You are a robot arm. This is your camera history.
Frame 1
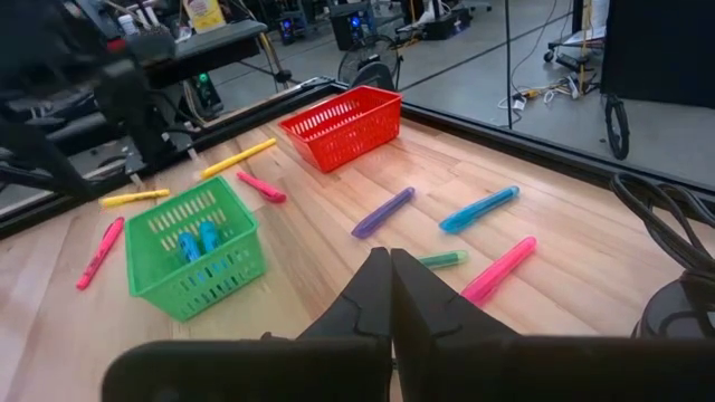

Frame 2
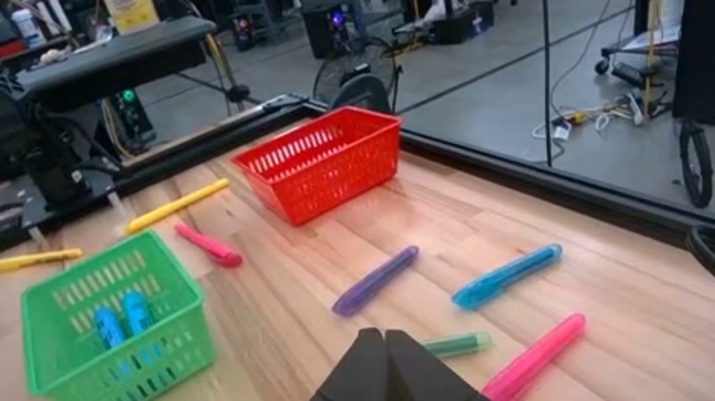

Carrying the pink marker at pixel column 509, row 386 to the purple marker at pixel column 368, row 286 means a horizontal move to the left in the frame.
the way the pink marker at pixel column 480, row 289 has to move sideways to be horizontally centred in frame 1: left.
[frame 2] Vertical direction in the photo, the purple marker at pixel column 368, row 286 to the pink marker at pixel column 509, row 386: down.
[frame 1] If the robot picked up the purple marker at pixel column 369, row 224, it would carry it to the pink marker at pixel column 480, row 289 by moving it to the right in the frame.
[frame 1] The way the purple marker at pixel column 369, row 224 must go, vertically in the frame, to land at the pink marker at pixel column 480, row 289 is down.
